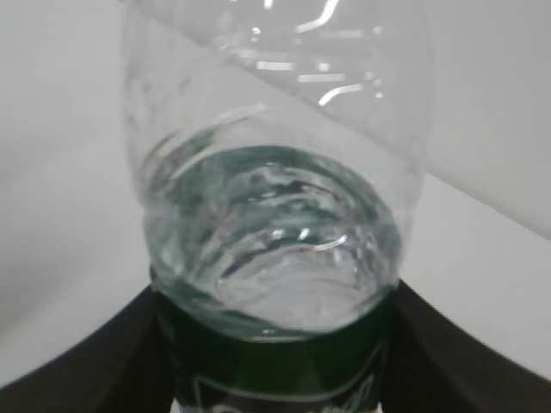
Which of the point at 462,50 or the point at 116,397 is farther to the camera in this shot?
the point at 462,50

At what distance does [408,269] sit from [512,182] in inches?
9.00

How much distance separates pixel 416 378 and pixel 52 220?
0.27 m

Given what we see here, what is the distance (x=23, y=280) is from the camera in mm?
244

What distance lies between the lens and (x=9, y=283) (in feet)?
0.79

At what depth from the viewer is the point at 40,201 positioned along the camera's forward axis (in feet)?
0.95

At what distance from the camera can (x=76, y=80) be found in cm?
40.9

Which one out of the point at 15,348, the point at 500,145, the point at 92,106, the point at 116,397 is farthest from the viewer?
the point at 500,145

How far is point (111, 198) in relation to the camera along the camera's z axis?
12.44 inches

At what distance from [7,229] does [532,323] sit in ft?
1.43

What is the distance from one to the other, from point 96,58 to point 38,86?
0.283 feet

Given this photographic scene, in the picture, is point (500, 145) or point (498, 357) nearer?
point (498, 357)

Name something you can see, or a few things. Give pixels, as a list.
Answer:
- bottle (275,172)

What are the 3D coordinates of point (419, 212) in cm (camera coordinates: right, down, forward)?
(15.7, 2.3, 46.8)

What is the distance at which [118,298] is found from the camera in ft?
0.84

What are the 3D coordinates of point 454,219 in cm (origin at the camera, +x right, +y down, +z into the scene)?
(20.1, 3.3, 48.4)

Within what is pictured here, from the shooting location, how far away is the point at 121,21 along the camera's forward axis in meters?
0.53

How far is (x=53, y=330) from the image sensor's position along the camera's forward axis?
0.753 feet
